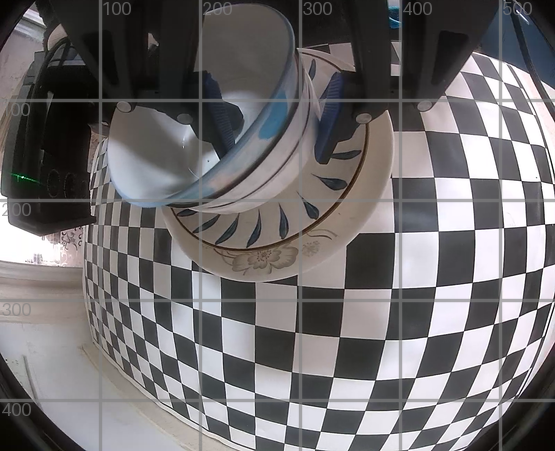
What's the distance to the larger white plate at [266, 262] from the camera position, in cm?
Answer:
I'd say 13.3 cm.
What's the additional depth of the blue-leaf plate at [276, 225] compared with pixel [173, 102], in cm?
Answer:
The blue-leaf plate at [276, 225] is 7.6 cm farther back.
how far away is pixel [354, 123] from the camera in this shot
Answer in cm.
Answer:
Roughly 8.2 cm from the viewpoint.
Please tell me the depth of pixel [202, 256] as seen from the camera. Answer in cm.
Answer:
Roughly 15.0 cm from the viewpoint.
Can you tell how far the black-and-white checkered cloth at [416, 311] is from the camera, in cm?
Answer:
The depth is 12.4 cm.
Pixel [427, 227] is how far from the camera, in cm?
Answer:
Pixel [427, 227] sits about 13.1 cm away.
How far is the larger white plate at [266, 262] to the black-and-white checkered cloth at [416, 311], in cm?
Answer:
It's about 12.1 cm.
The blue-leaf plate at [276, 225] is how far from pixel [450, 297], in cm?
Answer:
Roughly 14.8 cm in a straight line.
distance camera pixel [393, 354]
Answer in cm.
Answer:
That's 12.4 cm.
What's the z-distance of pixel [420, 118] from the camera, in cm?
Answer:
It's roughly 14.0 cm from the lens.
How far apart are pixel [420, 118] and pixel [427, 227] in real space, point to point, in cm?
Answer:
Around 9.5 cm, point to point.
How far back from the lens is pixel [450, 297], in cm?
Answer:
Depth: 11.5 cm.
